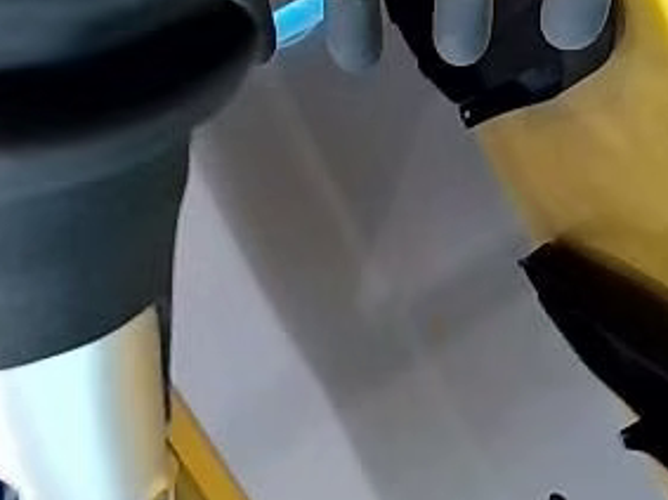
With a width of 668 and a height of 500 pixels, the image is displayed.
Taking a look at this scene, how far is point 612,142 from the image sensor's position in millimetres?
385

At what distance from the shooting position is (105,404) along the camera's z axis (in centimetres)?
7.5

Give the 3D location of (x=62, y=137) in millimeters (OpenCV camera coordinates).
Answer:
(-20, -8, 56)

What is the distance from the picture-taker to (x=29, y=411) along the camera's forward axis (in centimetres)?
7.3

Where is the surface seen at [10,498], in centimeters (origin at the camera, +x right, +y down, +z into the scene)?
(-3.1, 2.4, 7.8)

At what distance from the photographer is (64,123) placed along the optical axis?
0.056 metres

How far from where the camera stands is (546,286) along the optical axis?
0.552 metres

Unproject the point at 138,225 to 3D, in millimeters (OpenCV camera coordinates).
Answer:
(-17, -2, 67)

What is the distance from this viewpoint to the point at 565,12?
6.11 inches

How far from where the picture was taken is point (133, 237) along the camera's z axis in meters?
0.068

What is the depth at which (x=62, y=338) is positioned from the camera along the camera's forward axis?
2.74 inches

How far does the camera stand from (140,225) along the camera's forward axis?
0.222 ft
